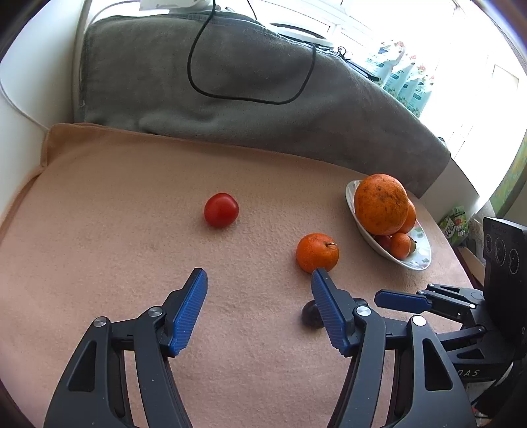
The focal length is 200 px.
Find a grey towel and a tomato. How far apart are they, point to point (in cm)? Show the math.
Grey towel: pixel (343, 120), depth ≈ 26.6 cm
Tomato: pixel (222, 208), depth ≈ 18.0 cm
Offset in the image plane ≈ 21.4 cm
Depth offset = 26.6 - 18.0 = 8.6 cm
Distance = sqrt(offset in the image plane^2 + depth offset^2) = sqrt(21.4^2 + 8.6^2) = 23.1 cm
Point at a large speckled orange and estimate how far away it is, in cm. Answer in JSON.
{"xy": [381, 198], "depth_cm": 18.5}
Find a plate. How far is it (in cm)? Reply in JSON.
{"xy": [420, 259], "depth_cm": 22.2}
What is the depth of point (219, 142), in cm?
26.7
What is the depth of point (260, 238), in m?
0.196
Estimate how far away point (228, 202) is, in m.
0.184
